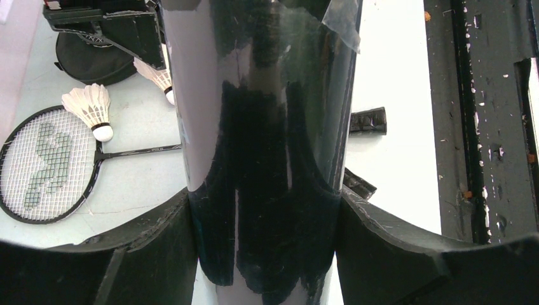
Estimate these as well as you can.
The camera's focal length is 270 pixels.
the long black tube at 267,114 camera range - 7.7 cm
